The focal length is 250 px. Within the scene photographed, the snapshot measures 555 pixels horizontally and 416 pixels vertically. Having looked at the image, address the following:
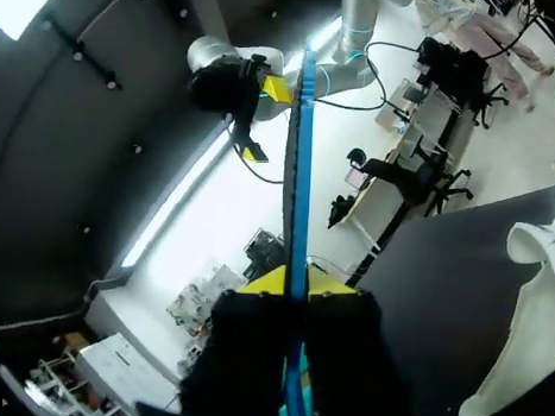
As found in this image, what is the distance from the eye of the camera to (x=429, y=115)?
2.967 meters

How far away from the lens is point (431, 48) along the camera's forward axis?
1666 mm

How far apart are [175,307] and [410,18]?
6.143 meters

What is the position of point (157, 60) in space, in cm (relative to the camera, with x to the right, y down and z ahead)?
(-138.8, -160.5, 221.8)

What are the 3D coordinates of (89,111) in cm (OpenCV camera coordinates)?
(-198.5, -92.3, 192.0)

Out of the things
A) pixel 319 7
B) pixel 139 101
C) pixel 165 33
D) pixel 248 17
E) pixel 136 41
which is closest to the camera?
pixel 136 41

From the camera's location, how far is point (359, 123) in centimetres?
310.5

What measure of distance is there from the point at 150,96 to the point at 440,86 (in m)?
3.281

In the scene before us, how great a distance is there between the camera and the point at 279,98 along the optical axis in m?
0.262

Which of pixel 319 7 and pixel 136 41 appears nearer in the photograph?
pixel 136 41

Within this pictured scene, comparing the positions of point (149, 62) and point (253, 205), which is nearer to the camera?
point (149, 62)

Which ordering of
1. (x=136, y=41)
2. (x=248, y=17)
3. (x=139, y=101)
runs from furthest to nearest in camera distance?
1. (x=248, y=17)
2. (x=139, y=101)
3. (x=136, y=41)

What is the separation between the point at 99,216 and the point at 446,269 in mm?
3878

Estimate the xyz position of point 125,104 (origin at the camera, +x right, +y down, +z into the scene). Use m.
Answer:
(-1.753, -1.112, 2.281)

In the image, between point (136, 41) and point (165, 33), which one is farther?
point (165, 33)

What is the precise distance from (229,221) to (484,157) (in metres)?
3.014

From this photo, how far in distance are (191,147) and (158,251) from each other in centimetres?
156.6

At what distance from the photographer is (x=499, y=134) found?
160.2cm

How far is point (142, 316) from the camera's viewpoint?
3088 mm

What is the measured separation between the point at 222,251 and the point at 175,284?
0.923 metres

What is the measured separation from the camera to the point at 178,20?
199.7cm

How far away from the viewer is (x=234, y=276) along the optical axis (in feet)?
9.203

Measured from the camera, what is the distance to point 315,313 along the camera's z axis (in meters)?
0.073
